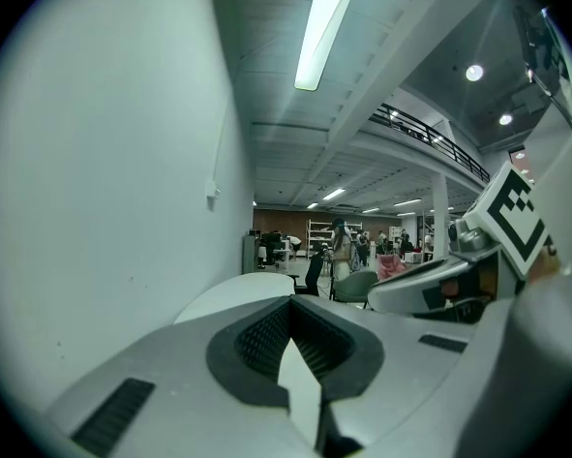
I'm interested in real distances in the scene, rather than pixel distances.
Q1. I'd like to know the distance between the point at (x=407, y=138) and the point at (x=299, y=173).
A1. Approx. 2403 millimetres

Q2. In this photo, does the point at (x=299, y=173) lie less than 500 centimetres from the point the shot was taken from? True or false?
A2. True

